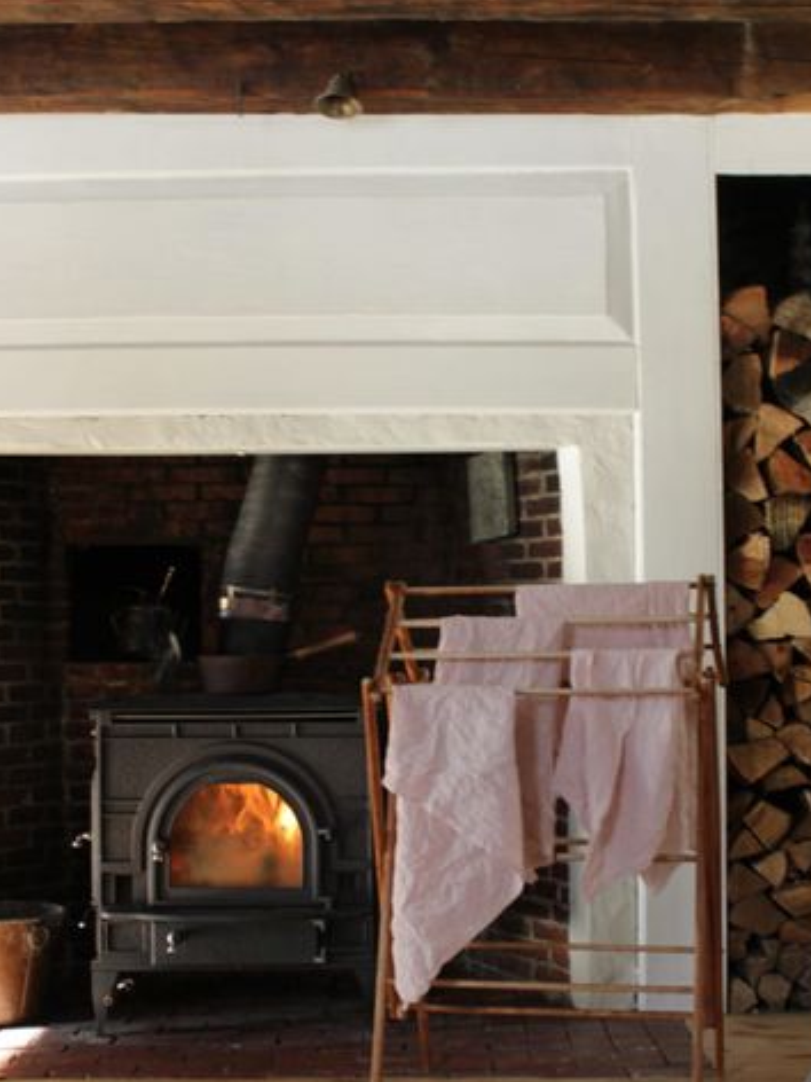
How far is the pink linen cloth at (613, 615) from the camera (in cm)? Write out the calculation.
Edges: (516, 616), (690, 614)
True size ≈ 36.0 cm
Apparent size = √((690 − 516)² + (616 − 614)²) = 174 px
Focal length ≈ 1640 px
Distance from the camera = focal length × true size ÷ apparent size = 1640 × 36.0 ÷ 174 = 339.3 cm
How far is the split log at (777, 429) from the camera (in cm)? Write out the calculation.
Edges: (763, 402), (763, 460)
True size ≈ 14.6 cm
Apparent size = 460 − 402 = 58 px
Distance from the camera = focal length × true size ÷ apparent size = 1640 × 14.6 ÷ 58 = 412.8 cm
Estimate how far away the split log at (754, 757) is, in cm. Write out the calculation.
Edges: (727, 756), (788, 756)
True size ≈ 15.0 cm
Apparent size = 788 − 727 = 61 px
Distance from the camera = focal length × true size ÷ apparent size = 1640 × 15.0 ÷ 61 = 403.3 cm
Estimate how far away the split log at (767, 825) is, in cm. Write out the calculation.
Edges: (749, 810), (785, 838)
True size ≈ 11.2 cm
Apparent size = √((785 − 749)² + (838 − 810)²) = 46 px
Distance from the camera = focal length × true size ÷ apparent size = 1640 × 11.2 ÷ 46 = 399.3 cm
